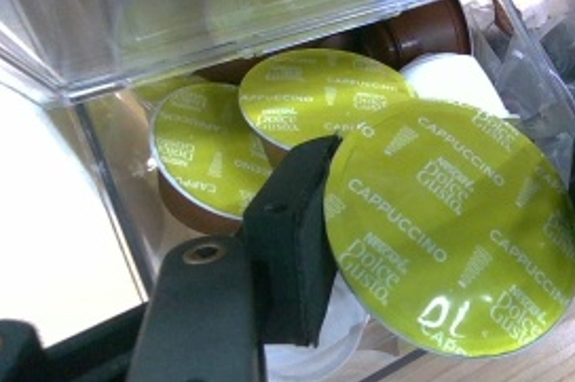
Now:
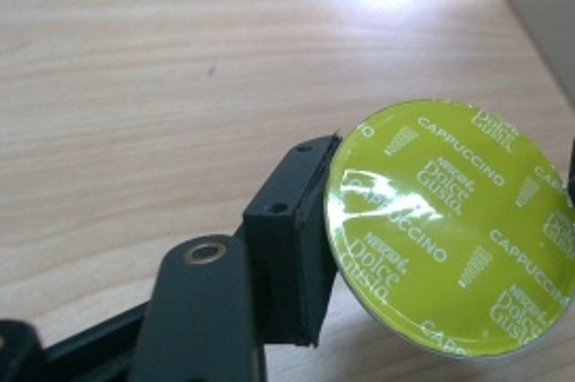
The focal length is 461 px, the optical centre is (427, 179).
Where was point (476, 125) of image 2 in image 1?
moved
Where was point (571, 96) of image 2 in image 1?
hidden
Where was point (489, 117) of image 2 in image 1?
moved
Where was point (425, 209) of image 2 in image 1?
moved
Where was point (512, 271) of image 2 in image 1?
moved
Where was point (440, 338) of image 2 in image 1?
moved
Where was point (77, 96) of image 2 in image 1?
out of view
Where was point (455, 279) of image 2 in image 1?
moved
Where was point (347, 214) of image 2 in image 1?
moved
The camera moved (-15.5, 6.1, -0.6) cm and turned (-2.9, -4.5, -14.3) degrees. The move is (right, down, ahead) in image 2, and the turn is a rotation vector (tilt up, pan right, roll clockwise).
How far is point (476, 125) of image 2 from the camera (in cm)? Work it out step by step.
Match in image 1: it moved, so can't triangulate
Depth ≈ 8.9 cm
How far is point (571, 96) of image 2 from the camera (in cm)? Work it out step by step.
Match in image 1: hidden, so can't triangulate
Depth ≈ 21.4 cm
